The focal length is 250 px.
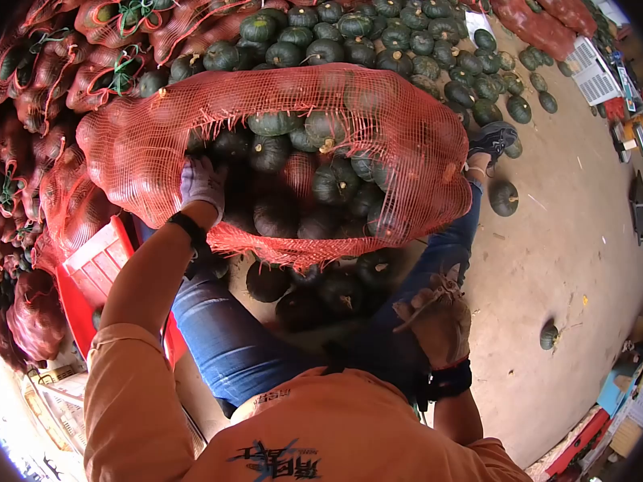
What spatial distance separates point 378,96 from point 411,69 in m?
0.429

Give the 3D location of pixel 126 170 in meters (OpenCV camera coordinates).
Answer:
(-0.338, -0.121, 0.316)

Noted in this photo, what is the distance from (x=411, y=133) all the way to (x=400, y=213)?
128 mm

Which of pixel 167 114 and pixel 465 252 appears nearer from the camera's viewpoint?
pixel 167 114

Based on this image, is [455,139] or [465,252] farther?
[465,252]

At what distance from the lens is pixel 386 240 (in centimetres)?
40.7

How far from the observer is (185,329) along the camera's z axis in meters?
0.410

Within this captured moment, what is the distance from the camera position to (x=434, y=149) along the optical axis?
350mm

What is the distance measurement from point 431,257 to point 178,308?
0.524 meters

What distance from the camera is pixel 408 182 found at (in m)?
0.354

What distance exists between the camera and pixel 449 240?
491mm

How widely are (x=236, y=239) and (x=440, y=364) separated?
1.400 ft

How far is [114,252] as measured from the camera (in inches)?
18.95

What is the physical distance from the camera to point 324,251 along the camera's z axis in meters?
0.440

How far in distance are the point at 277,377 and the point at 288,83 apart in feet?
1.637

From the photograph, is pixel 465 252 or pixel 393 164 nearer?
pixel 393 164

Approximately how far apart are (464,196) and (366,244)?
0.197 m

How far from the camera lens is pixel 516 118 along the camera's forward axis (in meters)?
0.606

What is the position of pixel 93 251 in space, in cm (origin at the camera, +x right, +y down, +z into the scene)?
(-62.0, 3.1, 45.7)

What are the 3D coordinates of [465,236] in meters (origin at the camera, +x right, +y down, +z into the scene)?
(0.329, -0.010, 0.496)

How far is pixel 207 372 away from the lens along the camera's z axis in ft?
1.244
